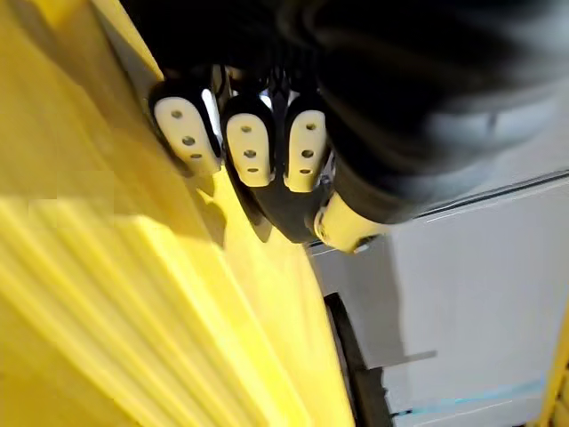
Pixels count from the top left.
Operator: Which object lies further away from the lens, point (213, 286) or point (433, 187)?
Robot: Point (213, 286)
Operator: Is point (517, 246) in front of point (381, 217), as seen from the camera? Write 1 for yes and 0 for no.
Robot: 0
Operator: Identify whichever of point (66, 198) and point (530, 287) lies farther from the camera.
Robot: Point (530, 287)
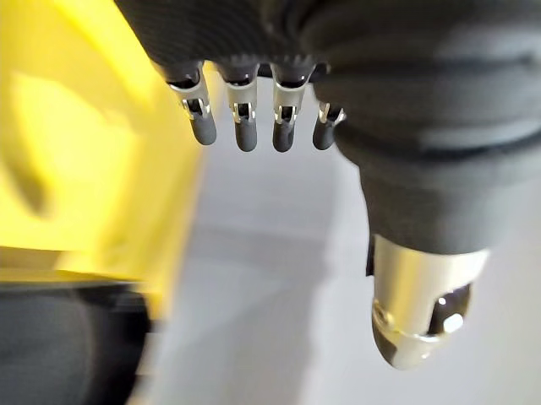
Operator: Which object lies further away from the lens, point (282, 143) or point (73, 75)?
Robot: Point (282, 143)
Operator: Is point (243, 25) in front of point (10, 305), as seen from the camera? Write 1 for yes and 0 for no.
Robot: 1
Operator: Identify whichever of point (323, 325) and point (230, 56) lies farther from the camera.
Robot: Point (323, 325)
